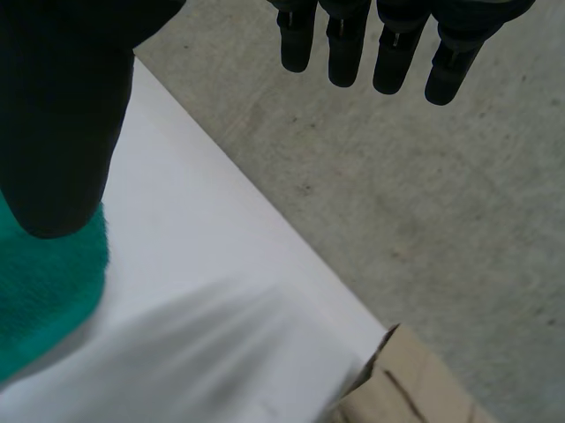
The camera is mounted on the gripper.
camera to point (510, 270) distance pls 0.553 meters
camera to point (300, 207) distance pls 0.682 meters
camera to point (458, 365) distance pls 0.588 meters
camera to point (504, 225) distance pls 0.553 meters
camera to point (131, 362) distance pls 0.234 meters
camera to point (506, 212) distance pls 0.552 meters
